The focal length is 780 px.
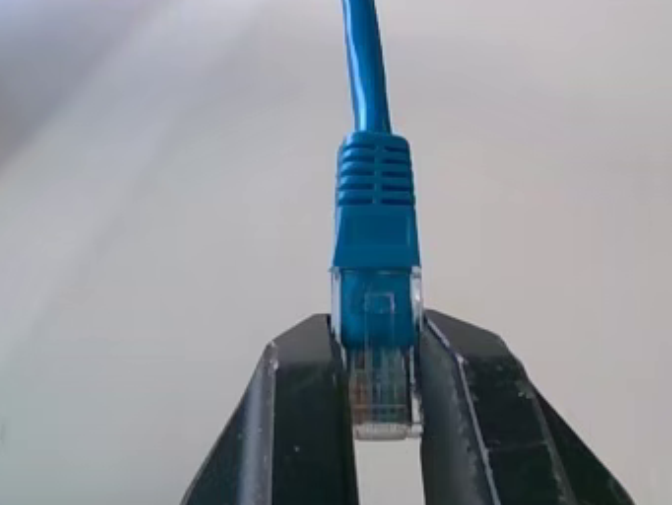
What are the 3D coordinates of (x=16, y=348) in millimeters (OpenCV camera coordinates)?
(-102, 31, 242)

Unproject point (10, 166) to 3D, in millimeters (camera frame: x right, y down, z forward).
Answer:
(-144, -38, 340)

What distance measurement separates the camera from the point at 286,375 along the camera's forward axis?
0.258 feet

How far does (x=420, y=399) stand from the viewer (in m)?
0.091

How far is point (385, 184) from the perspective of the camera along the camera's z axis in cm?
10.7

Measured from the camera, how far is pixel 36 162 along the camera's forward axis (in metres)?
0.343

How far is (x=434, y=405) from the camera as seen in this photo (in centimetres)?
8.3

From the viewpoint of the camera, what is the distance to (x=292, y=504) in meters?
0.062

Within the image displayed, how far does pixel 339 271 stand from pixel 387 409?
0.063 ft

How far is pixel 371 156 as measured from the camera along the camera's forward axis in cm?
10.9

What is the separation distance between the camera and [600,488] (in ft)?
0.215

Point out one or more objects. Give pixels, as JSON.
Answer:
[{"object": "blue cable", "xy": [361, 99]}]

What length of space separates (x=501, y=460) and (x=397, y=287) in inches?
1.38
